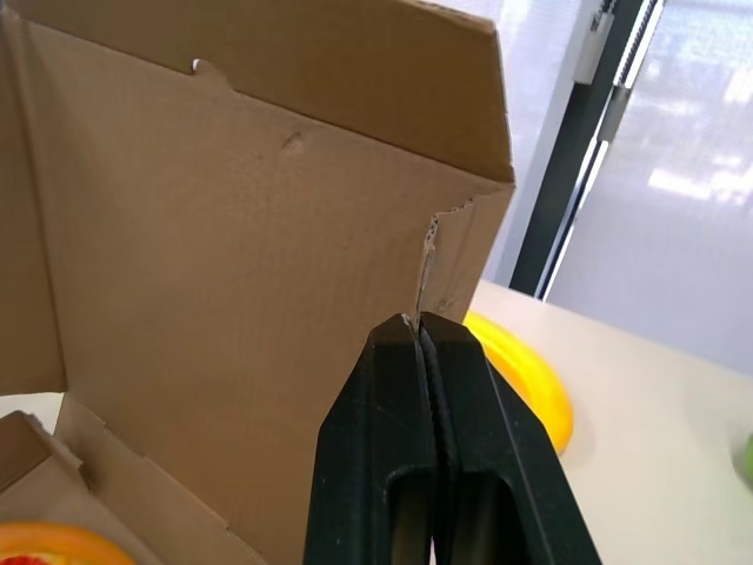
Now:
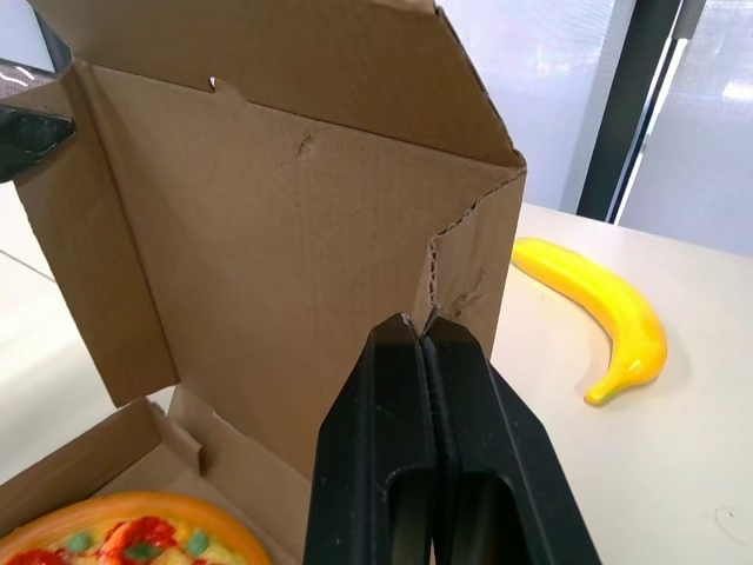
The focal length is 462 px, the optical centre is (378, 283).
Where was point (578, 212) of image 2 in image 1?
[510, 285]
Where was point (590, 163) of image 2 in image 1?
[524, 239]
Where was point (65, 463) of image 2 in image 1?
out of view
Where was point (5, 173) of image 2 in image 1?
out of view
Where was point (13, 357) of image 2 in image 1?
out of view
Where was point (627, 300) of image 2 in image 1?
[544, 375]
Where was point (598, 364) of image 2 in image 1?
hidden
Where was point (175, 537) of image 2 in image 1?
out of view
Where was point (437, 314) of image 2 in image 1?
on the gripper
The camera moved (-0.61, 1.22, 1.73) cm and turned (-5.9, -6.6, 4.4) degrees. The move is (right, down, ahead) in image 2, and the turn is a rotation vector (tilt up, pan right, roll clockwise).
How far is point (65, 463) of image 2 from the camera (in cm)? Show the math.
Same point in image 1: out of view, so can't triangulate
Depth ~ 23.1 cm
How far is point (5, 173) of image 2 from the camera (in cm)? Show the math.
Same point in image 1: out of view, so can't triangulate
Depth ~ 16.8 cm
